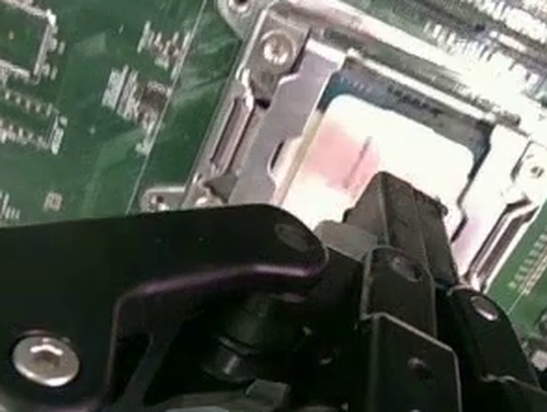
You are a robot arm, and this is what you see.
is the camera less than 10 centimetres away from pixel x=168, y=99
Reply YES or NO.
NO
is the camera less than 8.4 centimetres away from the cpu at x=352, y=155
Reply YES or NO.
NO
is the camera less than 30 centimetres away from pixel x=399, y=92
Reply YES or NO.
YES
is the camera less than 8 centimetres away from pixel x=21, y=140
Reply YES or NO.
NO
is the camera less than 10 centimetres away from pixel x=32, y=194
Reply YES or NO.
NO
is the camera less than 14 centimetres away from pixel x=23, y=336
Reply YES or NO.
YES
